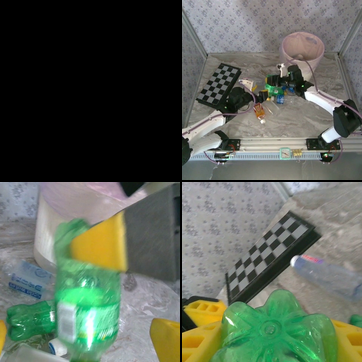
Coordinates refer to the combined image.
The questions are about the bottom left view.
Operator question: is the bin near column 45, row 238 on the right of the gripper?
no

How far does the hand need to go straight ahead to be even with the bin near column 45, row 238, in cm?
28.4

